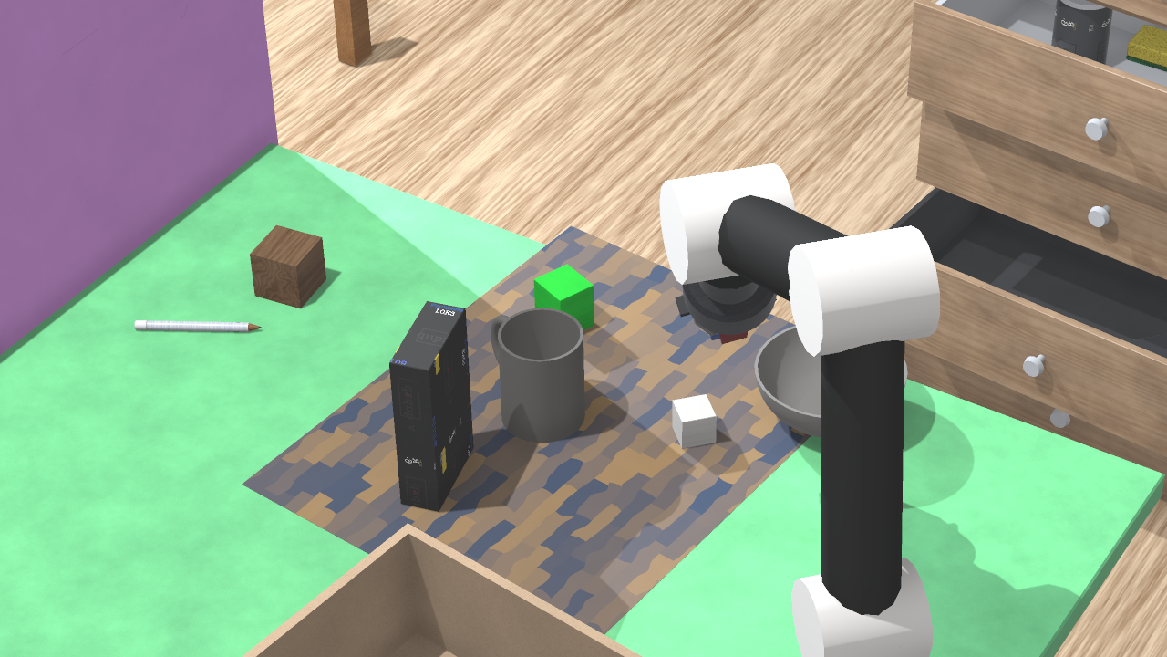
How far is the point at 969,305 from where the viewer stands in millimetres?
3293

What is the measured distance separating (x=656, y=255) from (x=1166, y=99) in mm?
1019

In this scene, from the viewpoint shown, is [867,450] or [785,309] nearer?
[867,450]

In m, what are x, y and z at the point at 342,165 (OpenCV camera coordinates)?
(-0.390, -0.263, 4.055)

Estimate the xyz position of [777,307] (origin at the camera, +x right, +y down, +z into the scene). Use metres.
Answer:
(0.290, -0.032, 3.748)

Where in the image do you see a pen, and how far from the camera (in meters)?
[194, 326], 2.489 meters

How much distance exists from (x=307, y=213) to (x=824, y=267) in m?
1.034

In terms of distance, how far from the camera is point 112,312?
2521mm

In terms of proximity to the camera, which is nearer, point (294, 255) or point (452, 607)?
point (452, 607)

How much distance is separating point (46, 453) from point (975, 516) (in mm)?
865

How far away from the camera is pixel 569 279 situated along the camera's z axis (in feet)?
8.095

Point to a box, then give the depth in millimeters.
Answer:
[432, 405], 2206 millimeters

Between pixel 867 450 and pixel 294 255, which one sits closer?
pixel 867 450

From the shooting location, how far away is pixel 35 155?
7.927 feet

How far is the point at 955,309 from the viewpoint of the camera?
331.3cm

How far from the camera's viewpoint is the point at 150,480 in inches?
91.46

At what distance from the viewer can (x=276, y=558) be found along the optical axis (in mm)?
2239

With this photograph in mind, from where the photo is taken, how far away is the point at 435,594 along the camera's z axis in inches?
83.01

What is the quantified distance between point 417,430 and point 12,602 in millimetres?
385
